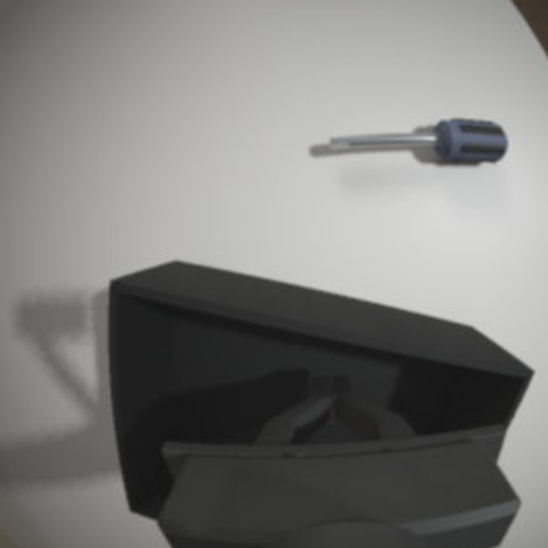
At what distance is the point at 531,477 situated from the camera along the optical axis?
0.623 ft

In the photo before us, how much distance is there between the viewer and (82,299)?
0.211 meters

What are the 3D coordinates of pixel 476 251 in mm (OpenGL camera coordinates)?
(126, 18, -174)

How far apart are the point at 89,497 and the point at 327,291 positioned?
334 mm

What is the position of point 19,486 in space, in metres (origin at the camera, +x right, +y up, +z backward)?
(-0.364, -0.260, -0.273)

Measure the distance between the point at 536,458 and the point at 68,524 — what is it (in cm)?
55.7

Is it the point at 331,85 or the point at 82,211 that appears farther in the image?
the point at 82,211

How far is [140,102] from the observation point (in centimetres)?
18.6

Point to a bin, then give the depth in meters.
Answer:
[274,369], 0.197 meters

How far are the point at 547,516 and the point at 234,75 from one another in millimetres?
528

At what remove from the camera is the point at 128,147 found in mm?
191

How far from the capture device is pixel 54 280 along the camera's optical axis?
0.212 m

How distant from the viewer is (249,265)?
0.632 feet

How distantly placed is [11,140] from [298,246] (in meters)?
0.268

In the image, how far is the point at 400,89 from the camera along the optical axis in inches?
6.54

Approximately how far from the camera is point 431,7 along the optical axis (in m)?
0.152

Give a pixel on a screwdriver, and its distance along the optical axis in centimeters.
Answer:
(446,139), 14.7 centimeters
